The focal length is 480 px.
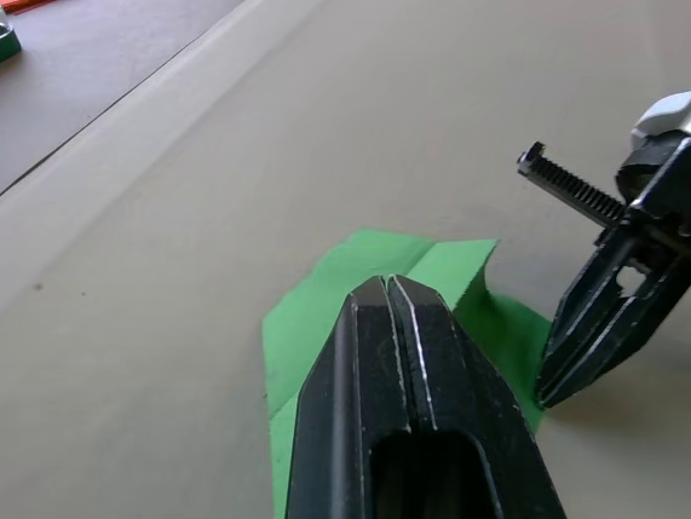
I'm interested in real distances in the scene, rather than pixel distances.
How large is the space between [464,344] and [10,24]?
1.218 feet

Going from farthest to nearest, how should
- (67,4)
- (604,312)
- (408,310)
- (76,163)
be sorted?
1. (67,4)
2. (76,163)
3. (604,312)
4. (408,310)

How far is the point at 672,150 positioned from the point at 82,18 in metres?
0.380

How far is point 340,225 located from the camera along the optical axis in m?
0.233

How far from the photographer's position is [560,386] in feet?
0.580

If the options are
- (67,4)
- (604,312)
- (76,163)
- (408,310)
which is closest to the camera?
(408,310)

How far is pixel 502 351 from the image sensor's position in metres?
0.198

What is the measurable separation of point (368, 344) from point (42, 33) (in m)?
0.372

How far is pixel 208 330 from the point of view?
194 mm

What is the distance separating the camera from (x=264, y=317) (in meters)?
0.198

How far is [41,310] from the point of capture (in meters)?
0.197

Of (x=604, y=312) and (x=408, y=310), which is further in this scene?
(x=604, y=312)

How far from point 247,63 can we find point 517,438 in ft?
1.044

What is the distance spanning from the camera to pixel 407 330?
7.1 centimetres

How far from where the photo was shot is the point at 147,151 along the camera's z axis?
26.4 centimetres

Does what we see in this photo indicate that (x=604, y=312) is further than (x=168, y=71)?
No

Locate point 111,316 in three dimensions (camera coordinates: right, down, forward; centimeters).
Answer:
(-9.7, 2.4, 19.7)

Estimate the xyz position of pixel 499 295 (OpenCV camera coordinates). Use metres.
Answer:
(0.068, 0.016, 0.209)

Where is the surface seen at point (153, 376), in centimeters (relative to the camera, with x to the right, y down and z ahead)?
(-7.3, 4.4, 18.0)

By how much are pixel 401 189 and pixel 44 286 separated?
173mm

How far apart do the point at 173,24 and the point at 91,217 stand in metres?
0.194

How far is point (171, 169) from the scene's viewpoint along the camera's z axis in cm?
25.6

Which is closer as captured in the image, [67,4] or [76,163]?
[76,163]
